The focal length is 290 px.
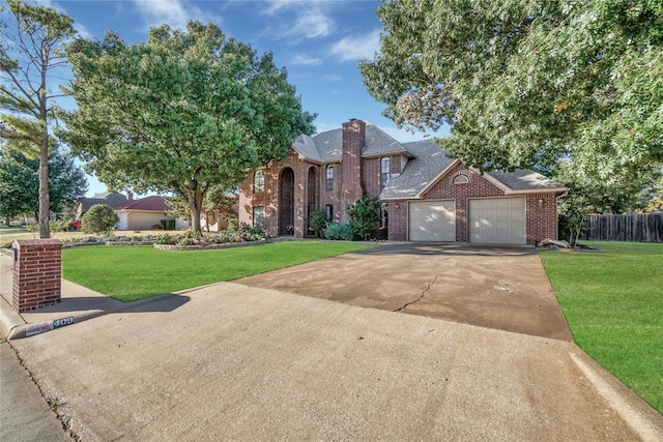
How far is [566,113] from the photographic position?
5.43 meters

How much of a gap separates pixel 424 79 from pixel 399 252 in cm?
712

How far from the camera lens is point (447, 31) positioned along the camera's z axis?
7172 millimetres

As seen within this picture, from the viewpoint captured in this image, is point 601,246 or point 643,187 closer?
point 601,246

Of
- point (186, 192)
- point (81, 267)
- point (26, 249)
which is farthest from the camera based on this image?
point (186, 192)

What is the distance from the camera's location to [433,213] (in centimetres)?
1647

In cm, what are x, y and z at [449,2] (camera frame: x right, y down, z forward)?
(276, -513, 672)

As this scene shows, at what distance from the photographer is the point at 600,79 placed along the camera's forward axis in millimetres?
4656

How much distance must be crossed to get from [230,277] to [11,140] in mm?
17322

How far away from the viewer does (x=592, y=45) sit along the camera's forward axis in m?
4.09

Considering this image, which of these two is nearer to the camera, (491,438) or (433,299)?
(491,438)

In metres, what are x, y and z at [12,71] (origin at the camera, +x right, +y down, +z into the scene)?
(-16.82, -7.88, 15.12)

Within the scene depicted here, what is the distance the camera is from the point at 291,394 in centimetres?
260

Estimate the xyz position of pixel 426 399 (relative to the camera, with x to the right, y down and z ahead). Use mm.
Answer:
(819, 1540, 2475)

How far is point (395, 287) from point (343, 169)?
1523 centimetres

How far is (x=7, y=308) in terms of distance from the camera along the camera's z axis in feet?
16.4

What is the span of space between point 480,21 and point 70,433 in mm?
9391

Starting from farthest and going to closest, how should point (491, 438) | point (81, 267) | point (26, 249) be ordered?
1. point (81, 267)
2. point (26, 249)
3. point (491, 438)

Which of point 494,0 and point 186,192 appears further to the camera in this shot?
point 186,192

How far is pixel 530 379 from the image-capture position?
271 cm

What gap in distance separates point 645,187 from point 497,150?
2416 centimetres

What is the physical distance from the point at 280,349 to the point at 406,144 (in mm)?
20455

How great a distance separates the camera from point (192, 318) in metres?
4.53
